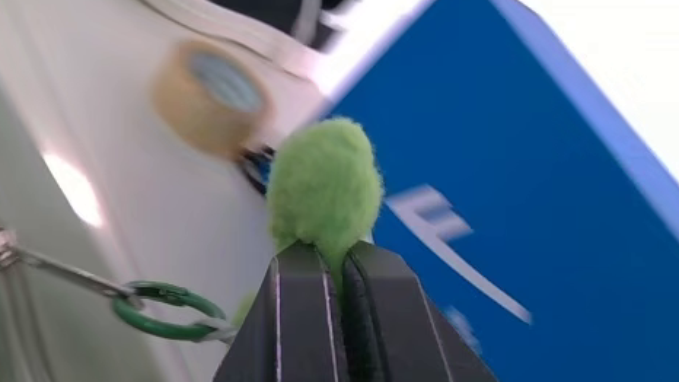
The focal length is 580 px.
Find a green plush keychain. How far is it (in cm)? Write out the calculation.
Pixel: (324, 184)
Edges: (293, 245), (362, 130)
Apparent size = √((362 - 293)² + (245 - 130)²) = 134 px
True size ≈ 2.2 cm
Distance from the camera = focal length · true size / apparent size = 580 · 2.2 / 134 = 9.5 cm
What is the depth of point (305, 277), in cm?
8.0
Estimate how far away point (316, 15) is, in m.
0.564
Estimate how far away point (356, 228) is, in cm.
9.2
